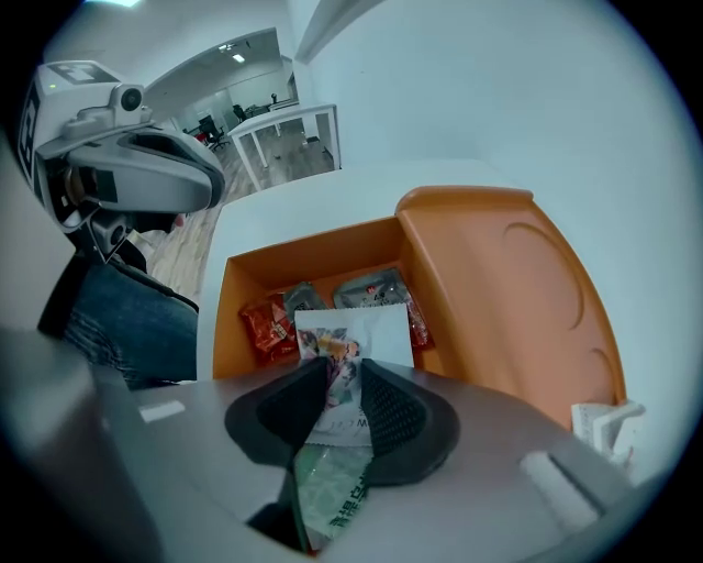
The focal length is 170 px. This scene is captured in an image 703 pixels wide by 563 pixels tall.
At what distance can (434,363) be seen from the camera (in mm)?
104

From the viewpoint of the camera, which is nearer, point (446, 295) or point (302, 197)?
point (446, 295)

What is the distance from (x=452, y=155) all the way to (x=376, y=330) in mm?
578

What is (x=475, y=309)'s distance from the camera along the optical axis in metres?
0.065

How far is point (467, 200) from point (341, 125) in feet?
5.494

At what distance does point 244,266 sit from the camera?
0.114 meters

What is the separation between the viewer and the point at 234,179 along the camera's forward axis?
2.108 m

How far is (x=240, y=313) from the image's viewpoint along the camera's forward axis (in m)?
0.104

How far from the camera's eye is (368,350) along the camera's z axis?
0.351 ft

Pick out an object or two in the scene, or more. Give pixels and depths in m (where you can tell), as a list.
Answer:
- green packet (328,496)
- orange box (223,320): 0.086 m
- white packet (357,329): 0.110 m

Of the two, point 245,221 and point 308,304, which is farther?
point 245,221

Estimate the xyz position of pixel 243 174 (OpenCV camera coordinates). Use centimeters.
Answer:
(-168.5, -167.1, 215.2)

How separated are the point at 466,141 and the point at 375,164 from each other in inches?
12.68

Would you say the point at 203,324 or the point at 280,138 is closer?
the point at 203,324

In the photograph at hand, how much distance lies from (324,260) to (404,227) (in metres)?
0.064

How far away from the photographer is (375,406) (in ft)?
0.276

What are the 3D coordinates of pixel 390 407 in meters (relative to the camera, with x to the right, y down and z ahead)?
(0.021, 0.065, 0.070)

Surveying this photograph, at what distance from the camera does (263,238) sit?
0.195 m
